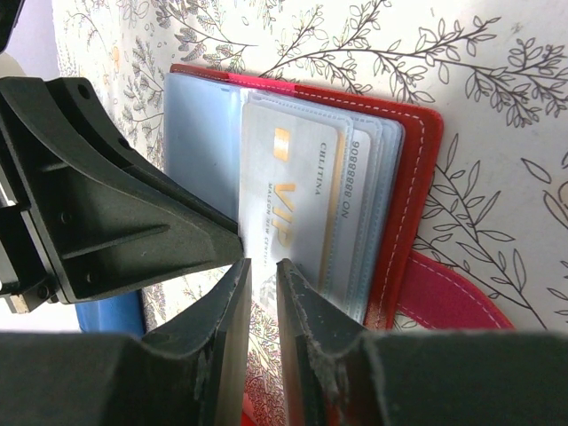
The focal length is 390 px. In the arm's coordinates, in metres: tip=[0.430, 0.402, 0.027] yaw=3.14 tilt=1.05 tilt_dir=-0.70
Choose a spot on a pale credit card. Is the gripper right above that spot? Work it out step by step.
Pale credit card: at (291, 144)
Going straight down, the gripper lands at: (301, 253)
Gap right in the image ≈ 0.004 m
Gap up in the image ≈ 0.045 m
Image right, in the arm's axes = (cos(yaw), sin(yaw)) = (cos(3.14), sin(3.14)) = (-1.000, 0.002)
Image up, in the arm's axes = (-sin(yaw), cos(yaw)) = (-0.002, -1.000)
Move = gap right × image right + gap up × image up = 0.004 × (-1.000, 0.002) + 0.045 × (-0.002, -1.000) = (-0.004, -0.045) m
New position = tip + move = (0.430, 0.402) + (-0.004, -0.045) = (0.426, 0.357) m
Distance to move = √((-0.004)² + (-0.045)²) = 0.045 m
Lined up (within 0.02 m)? 0.045 ≥ 0.02, so no
